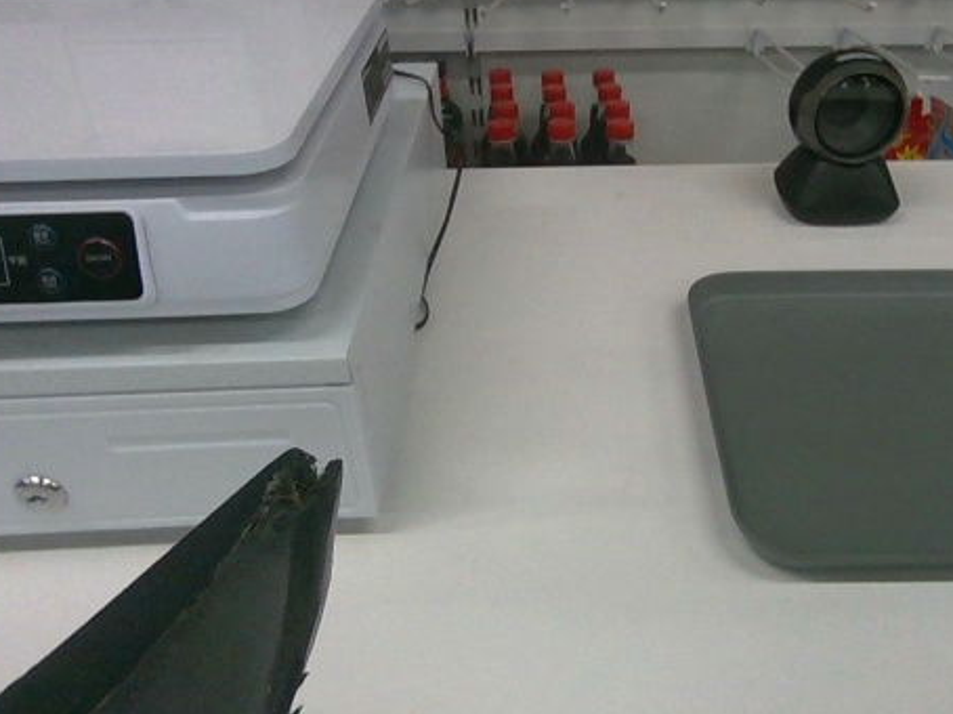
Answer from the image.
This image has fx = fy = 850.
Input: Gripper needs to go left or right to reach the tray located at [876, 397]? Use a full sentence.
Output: Relative to the end effector, the tray located at [876, 397] falls on the right.
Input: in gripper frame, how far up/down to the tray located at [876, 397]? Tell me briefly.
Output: The gripper should go 9.6 inches down.
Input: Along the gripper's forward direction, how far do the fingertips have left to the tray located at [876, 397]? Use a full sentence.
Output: Along the gripper's pointing direction, the tray located at [876, 397] lies ahead of the fingertips by 12.4 inches.
